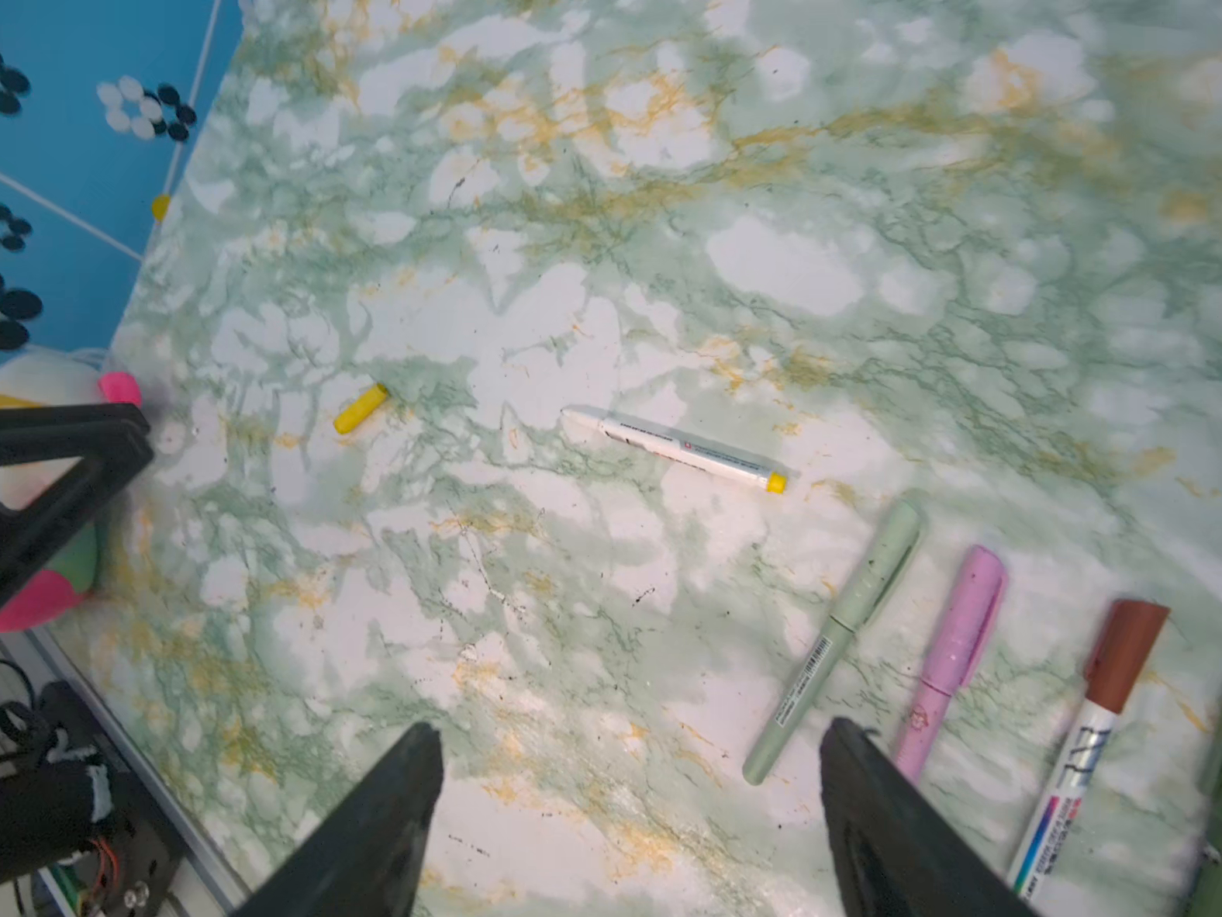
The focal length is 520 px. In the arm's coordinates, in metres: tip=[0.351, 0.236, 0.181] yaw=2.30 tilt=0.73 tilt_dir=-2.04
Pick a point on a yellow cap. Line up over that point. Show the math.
Yellow cap: pixel (371, 399)
Spot straight below the gripper: (724, 641)
Gap right in the image ≈ -0.224 m
Gap up in the image ≈ 0.133 m
Image right, in the arm's axes = (cos(yaw), sin(yaw)) = (cos(2.30), sin(2.30)) = (-0.666, 0.746)
Image up, in the arm's axes = (-sin(yaw), cos(yaw)) = (-0.746, -0.666)
Move = gap right × image right + gap up × image up = -0.224 × (-0.666, 0.746) + 0.133 × (-0.746, -0.666) = (0.050, -0.256) m
New position = tip + move = (0.351, 0.236) + (0.050, -0.256) = (0.401, -0.020) m
Distance to move = √(0.050² + (-0.256)²) = 0.261 m
Lined up before the move (within 0.02 m)? 0.261 ≥ 0.02, so no
